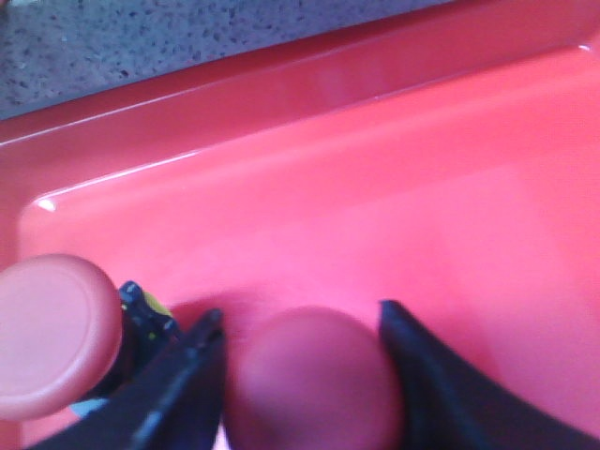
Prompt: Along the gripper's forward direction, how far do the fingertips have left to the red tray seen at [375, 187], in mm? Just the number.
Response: 100

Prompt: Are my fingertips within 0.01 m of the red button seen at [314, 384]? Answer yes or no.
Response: No

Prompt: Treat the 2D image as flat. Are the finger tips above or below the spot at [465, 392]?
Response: Above

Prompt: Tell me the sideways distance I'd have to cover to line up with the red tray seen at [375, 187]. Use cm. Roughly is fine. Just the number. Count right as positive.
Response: 3

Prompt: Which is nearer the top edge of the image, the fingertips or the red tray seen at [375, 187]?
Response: The red tray seen at [375, 187]

